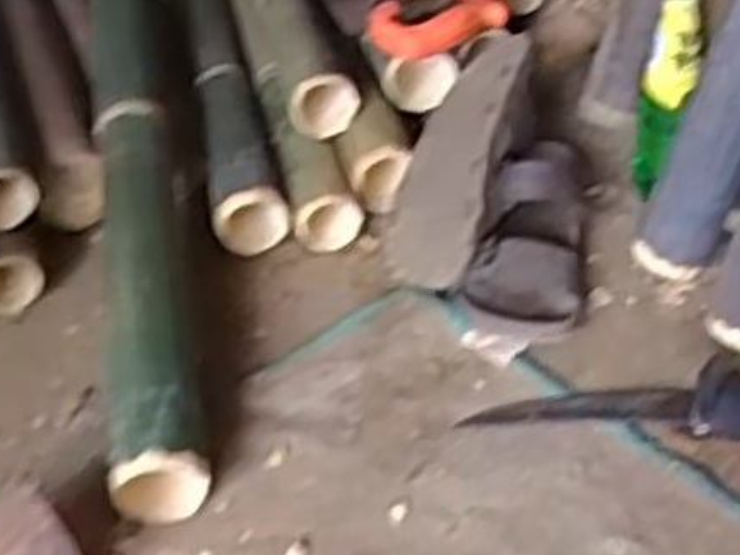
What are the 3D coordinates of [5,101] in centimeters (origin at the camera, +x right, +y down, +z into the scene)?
(-31.2, -15.1, 107.2)

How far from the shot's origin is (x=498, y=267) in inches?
37.07

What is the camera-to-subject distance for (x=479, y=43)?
1.10 metres

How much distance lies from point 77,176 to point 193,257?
134 mm

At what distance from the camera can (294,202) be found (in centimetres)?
101.7

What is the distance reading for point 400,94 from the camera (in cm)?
110.3

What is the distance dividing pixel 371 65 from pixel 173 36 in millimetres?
243

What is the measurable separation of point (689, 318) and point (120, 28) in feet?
2.08

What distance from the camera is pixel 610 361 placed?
0.92 metres

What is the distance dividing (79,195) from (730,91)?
55.5cm

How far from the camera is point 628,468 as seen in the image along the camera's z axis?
82.6 centimetres

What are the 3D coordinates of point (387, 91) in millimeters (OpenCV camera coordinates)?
(15, -167, 1095)

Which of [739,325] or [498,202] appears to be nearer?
[739,325]

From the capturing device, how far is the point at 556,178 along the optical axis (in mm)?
981

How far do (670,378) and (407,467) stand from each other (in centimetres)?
22.2

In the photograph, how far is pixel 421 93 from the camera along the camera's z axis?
1.11 meters

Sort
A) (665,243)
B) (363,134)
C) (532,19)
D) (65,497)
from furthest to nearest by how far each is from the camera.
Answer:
(532,19) → (363,134) → (665,243) → (65,497)

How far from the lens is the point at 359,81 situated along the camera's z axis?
1.07 m

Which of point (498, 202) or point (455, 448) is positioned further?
point (498, 202)

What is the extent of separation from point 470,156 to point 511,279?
0.352ft

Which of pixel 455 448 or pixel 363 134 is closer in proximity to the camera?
pixel 455 448

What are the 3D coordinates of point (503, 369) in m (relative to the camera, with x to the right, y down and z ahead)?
(0.100, 0.069, 0.918)

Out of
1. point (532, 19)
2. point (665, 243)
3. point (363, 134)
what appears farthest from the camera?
point (532, 19)
